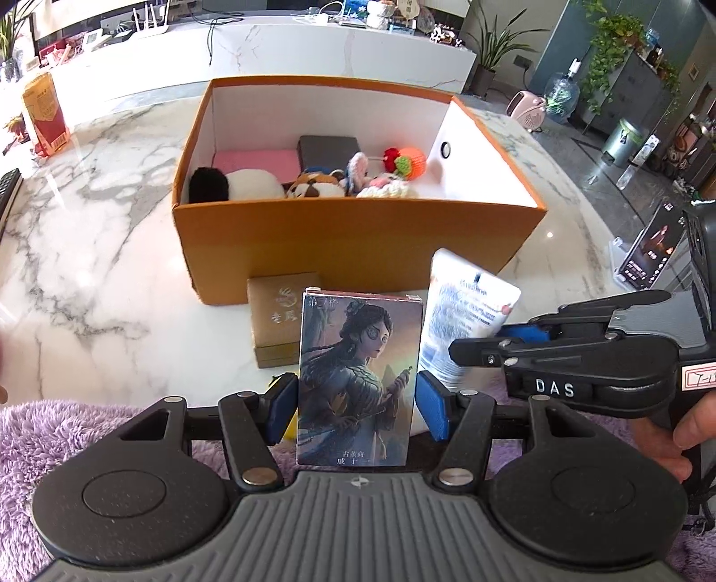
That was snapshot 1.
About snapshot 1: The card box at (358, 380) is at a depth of 14.7 centimetres.
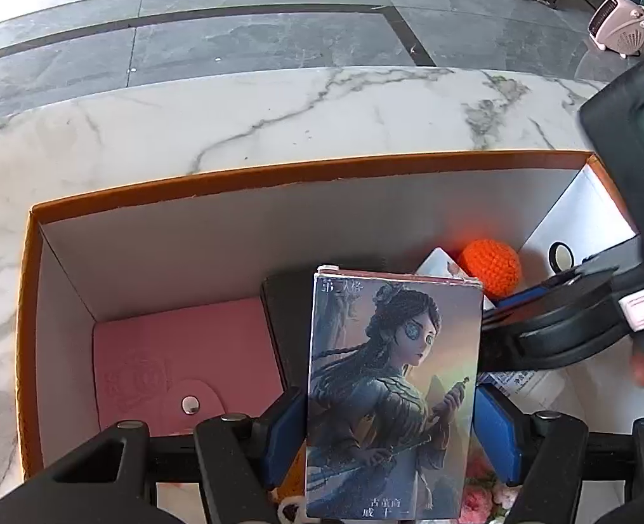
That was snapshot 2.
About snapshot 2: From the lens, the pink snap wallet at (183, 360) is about 24.6 centimetres away.
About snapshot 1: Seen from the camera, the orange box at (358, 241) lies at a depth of 24.0 centimetres.
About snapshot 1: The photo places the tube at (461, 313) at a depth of 20.4 centimetres.
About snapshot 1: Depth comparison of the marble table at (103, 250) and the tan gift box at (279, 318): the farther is the marble table.
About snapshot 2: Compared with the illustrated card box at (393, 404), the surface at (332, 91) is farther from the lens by 27.3 centimetres.
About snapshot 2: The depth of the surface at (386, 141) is 38.8 centimetres.
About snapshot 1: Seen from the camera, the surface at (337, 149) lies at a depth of 36.6 centimetres.
